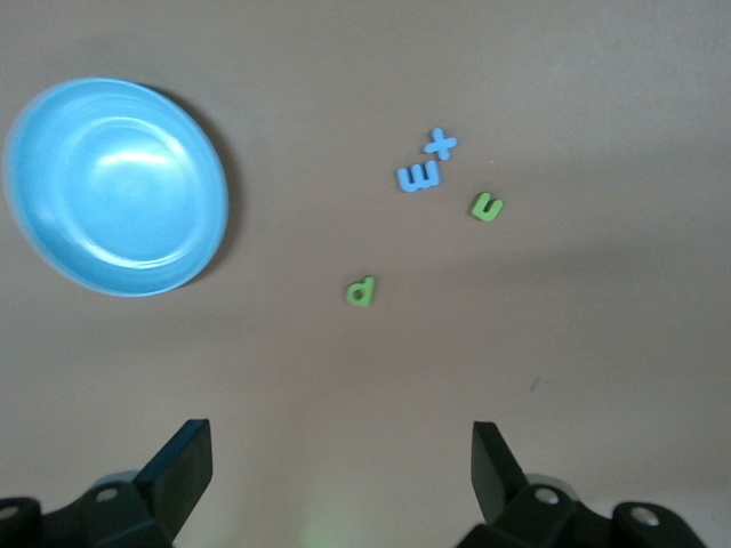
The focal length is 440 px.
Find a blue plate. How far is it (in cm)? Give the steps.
Position in the image: (115, 182)
Opposite edges: (116, 80), (116, 293)
Apparent span = 293 − 80 = 213 px
Real span ≈ 19.7 cm
Distance from the camera = focal length × real span / apparent span = 440 × 19.7 / 213 = 40.7 cm
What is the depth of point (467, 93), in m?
0.404
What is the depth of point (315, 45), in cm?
39.2
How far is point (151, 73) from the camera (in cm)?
39.7
